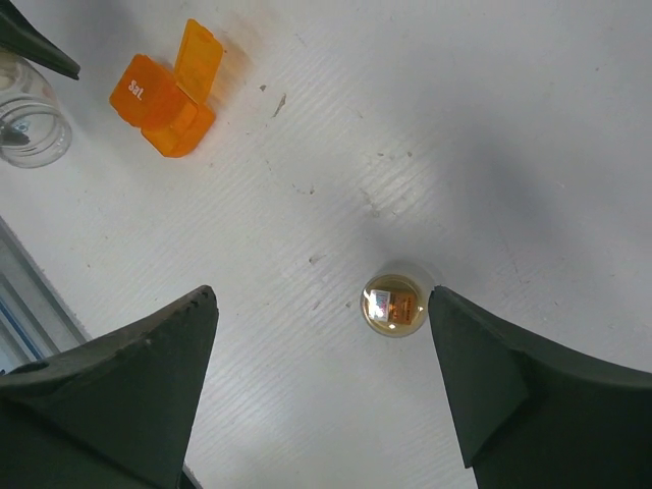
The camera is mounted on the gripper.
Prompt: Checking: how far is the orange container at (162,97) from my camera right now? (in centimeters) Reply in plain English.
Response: 24.4 cm, roughly.

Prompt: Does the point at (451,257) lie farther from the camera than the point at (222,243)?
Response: No.

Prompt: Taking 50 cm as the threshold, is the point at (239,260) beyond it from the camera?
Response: No.

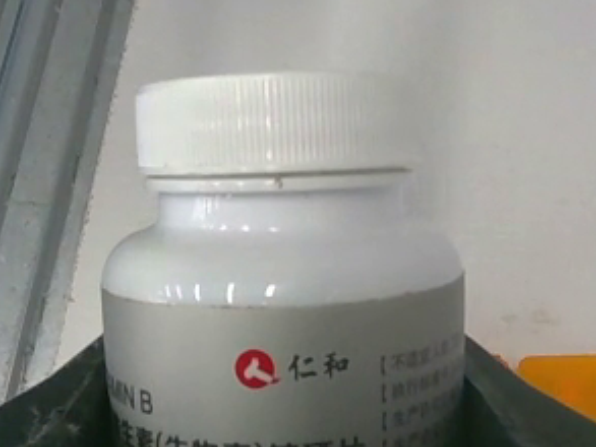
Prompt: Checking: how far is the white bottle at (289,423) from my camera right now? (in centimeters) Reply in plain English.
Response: 8.9 cm, roughly.

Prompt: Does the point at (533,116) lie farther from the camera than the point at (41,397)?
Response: Yes.

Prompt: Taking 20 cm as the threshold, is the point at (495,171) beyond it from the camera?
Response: Yes.

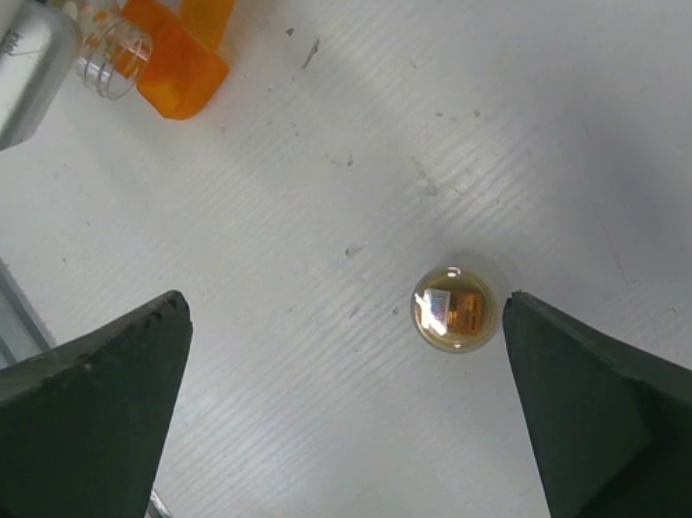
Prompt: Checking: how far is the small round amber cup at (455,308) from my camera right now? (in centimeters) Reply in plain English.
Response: 23.5 cm, roughly.

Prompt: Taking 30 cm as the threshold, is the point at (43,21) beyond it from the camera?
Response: No.

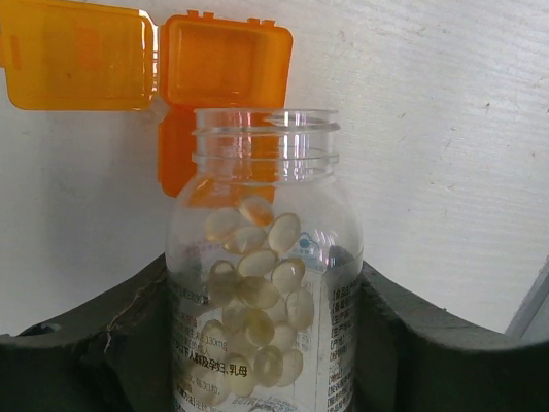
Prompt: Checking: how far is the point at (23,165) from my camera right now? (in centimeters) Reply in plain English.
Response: 14.6 cm, roughly.

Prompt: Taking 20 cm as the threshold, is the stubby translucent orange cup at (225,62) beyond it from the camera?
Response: No.

